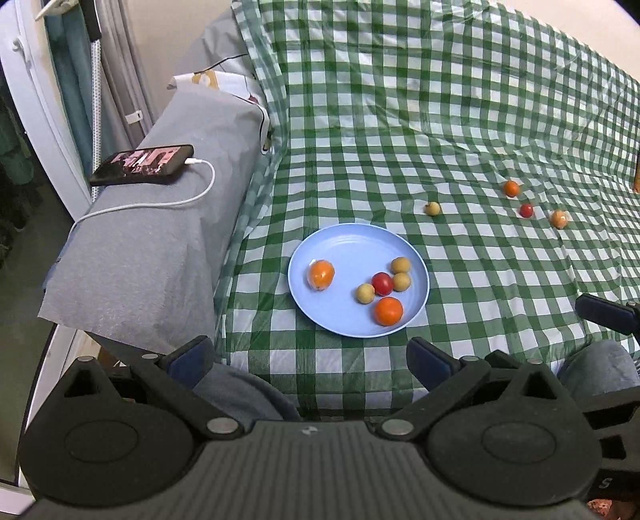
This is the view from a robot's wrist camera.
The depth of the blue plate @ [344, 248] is 0.449 m.
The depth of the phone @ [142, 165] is 0.336 m.
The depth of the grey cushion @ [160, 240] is 0.294 m.
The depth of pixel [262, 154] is 0.574 m.
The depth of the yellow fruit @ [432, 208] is 0.506 m.
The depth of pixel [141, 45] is 0.672 m.
